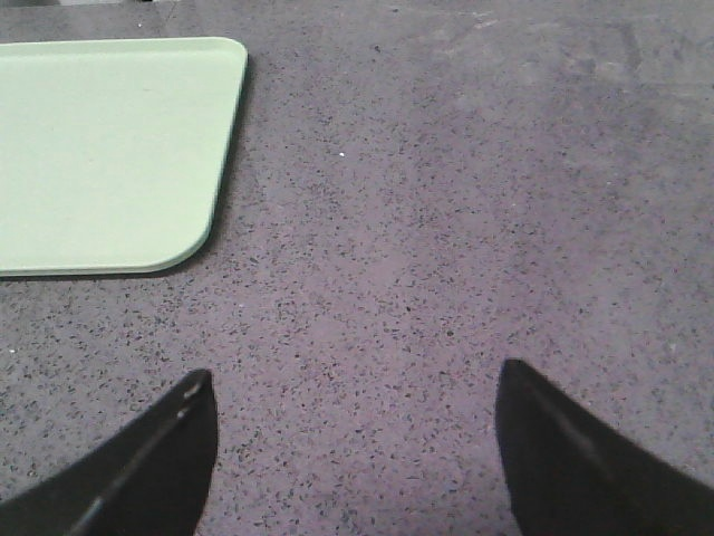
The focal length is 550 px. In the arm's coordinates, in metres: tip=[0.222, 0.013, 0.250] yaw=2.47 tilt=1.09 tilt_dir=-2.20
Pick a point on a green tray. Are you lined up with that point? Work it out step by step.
Green tray: pixel (115, 127)
Where the gripper would land if lowered straight down: below the picture
Offset right in the picture ≈ -0.195 m
Offset up in the picture ≈ 0.302 m
Picture right, in the arm's axes = (cos(yaw), sin(yaw)) = (cos(2.47), sin(2.47)) = (-0.783, 0.622)
Picture up, in the arm's axes = (-sin(yaw), cos(yaw)) = (-0.622, -0.783)
Move = offset right × picture right + offset up × picture up = -0.195 × (-0.783, 0.622) + 0.302 × (-0.622, -0.783) = (-0.035, -0.358) m
Goal = tip + move = (0.222, 0.013) + (-0.035, -0.358) = (0.187, -0.345) m
Distance to move = √((-0.035)² + (-0.358)²) = 0.360 m
Lined up (within 0.02 m)? 0.360 ≥ 0.02, so no
